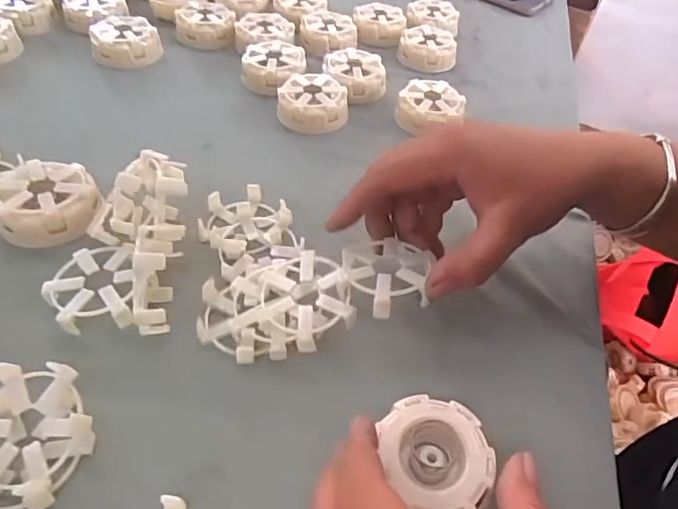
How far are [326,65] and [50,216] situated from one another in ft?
0.89

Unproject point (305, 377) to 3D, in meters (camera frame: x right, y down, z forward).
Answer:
(-0.018, 0.070, 0.312)

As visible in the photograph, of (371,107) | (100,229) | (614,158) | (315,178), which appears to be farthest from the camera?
(371,107)

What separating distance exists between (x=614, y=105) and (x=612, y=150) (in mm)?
1673

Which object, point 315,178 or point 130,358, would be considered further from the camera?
point 315,178

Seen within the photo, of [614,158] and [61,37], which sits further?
[61,37]

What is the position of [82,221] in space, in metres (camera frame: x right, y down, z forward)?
(-0.165, -0.022, 0.360)

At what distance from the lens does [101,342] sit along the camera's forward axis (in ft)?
1.03

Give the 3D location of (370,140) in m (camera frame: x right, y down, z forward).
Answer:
(0.029, -0.101, 0.463)

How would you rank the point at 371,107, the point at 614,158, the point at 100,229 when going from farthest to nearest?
the point at 371,107, the point at 100,229, the point at 614,158

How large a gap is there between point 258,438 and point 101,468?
0.243ft

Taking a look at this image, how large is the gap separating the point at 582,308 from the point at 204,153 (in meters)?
0.30

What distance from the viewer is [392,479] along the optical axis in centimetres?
25.3

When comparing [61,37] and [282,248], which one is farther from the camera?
[61,37]

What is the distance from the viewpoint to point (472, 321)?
1.106 ft

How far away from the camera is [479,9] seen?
65.2cm

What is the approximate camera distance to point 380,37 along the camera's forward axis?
1.869 ft

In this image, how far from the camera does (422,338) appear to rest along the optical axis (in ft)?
1.08

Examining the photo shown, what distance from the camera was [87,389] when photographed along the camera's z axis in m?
0.30

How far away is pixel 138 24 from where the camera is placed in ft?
1.66

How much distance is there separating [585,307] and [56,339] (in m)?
0.33

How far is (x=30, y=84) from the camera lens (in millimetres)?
496

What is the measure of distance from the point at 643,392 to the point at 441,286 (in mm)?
701
